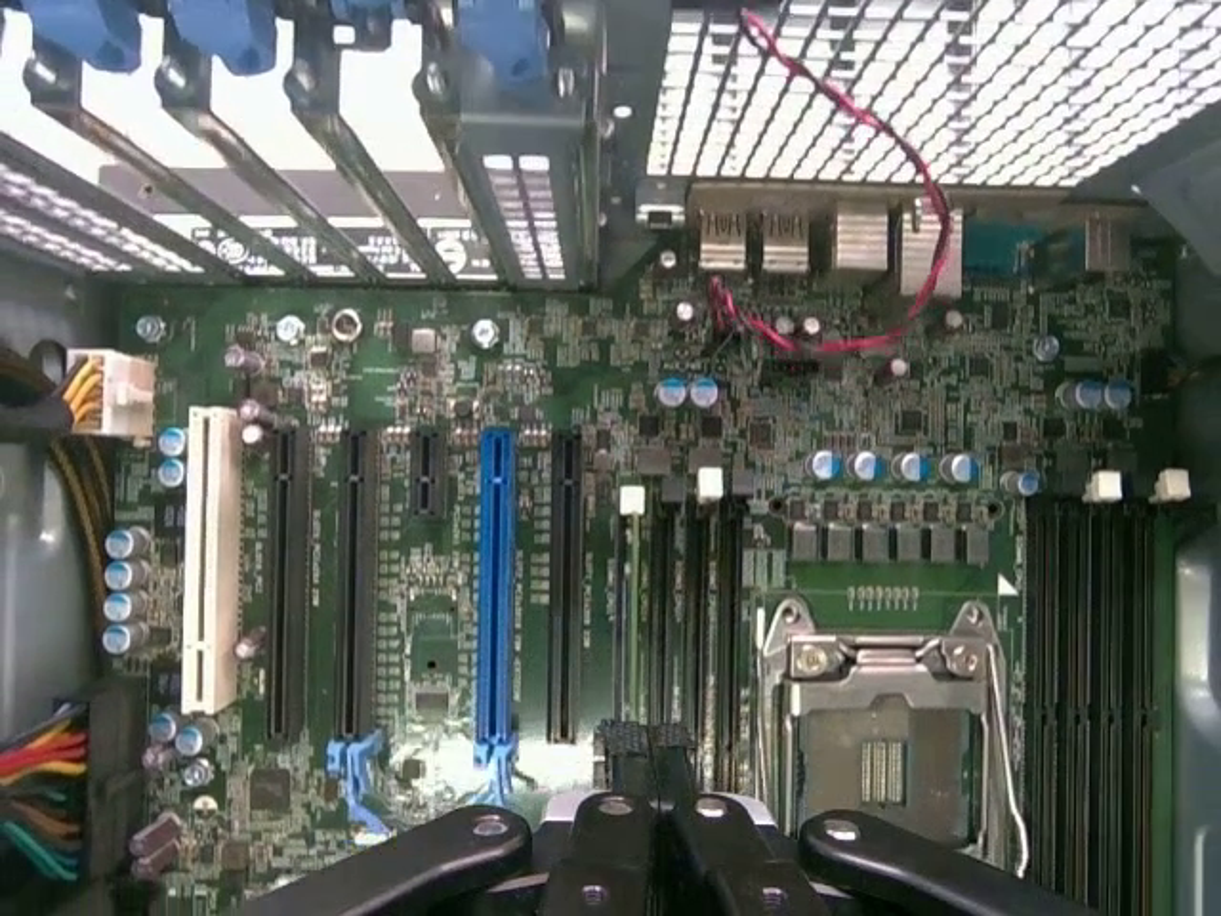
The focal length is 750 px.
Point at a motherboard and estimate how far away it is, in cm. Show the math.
Position in the image: (464, 529)
Edges: (129, 597), (1027, 549)
Apparent size = √((1027 - 129)² + (597 - 549)²) = 899 px
True size ≈ 26.9 cm
Distance = focal length × true size / apparent size = 750 × 26.9 / 899 = 22.4 cm
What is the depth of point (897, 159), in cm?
17.8
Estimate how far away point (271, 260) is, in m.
0.205
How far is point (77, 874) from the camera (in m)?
0.198
